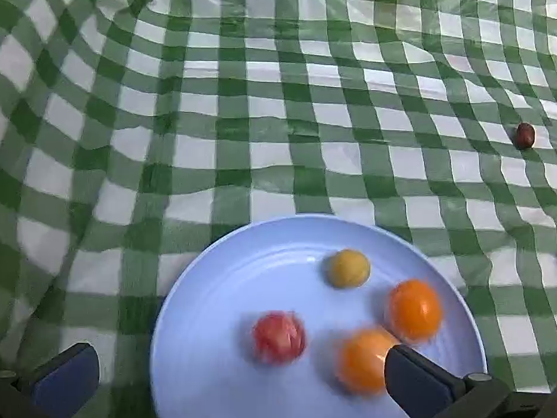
(1) What's the distance from my viewpoint to the green checked cloth @ (190, 45), in metres?
Solution: 0.439
(2) Is the width of the red fruit @ (279, 333) above 0.017 meters? Write 1 for yes and 0 for no.
Solution: 1
(3) To grasp the yellow fruit @ (347, 269), what opening width is needed, in metres?
Solution: 0.028
(4) Would you say the yellow fruit @ (347, 269) or the red fruit @ (279, 333) is farther from the camera?
Solution: yellow fruit
